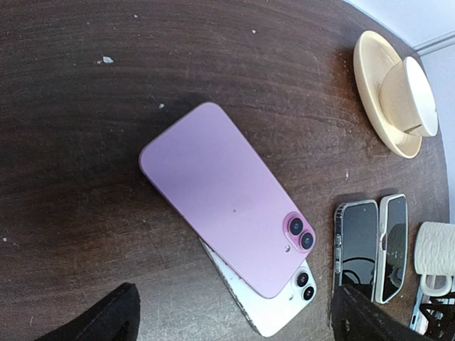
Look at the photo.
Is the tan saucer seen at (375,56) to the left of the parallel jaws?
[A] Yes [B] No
B

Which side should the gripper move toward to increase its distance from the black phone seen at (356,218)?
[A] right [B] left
B

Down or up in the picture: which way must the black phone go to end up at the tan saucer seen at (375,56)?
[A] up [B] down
A

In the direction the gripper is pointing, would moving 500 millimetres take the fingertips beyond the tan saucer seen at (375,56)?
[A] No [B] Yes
B

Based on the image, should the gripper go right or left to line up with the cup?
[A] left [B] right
B

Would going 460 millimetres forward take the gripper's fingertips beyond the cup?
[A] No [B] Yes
B

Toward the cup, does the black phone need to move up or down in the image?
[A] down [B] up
B

